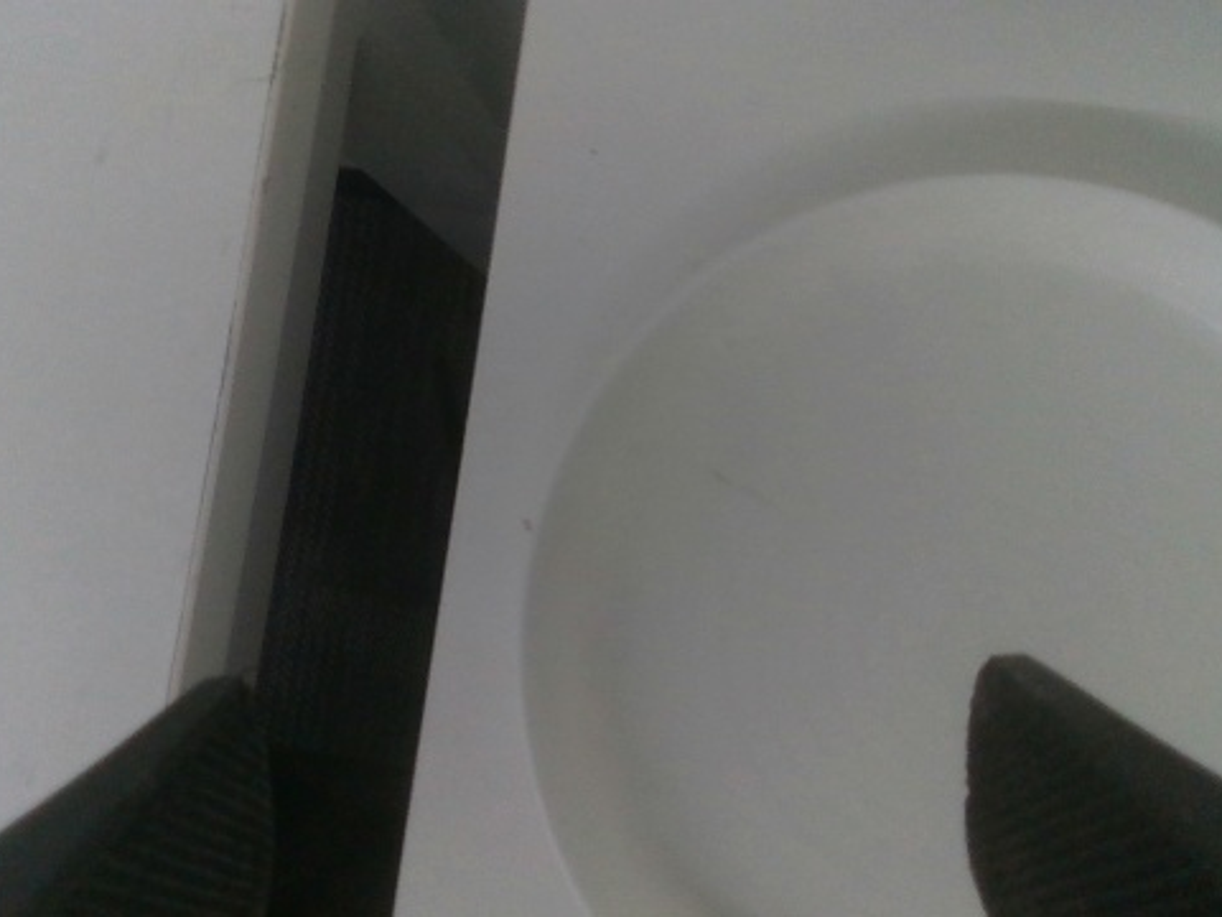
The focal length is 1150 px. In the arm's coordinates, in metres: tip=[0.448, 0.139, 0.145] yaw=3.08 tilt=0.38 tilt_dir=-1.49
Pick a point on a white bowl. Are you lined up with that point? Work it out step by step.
White bowl: pixel (961, 510)
Spot straight below the gripper: (637, 605)
Gap right in the image: about 0.070 m
Gap up in the image: about 0.019 m
Image right, in the arm's axes = (cos(yaw), sin(yaw)) = (cos(3.08), sin(3.08)) = (-0.998, 0.062)
Image up, in the arm's axes = (-sin(yaw), cos(yaw)) = (-0.062, -0.998)
Move = gap right * image right + gap up * image up = 0.070 * (-0.998, 0.062) + 0.019 * (-0.062, -0.998) = (-0.071, -0.015) m
Target = tip + move = (0.448, 0.139) + (-0.071, -0.015) = (0.377, 0.124) m
Length of the move = sqrt((-0.071)^2 + (-0.015)^2) = 0.073 m
Lined up (within 0.02 m)? 0.073 >= 0.02, so no
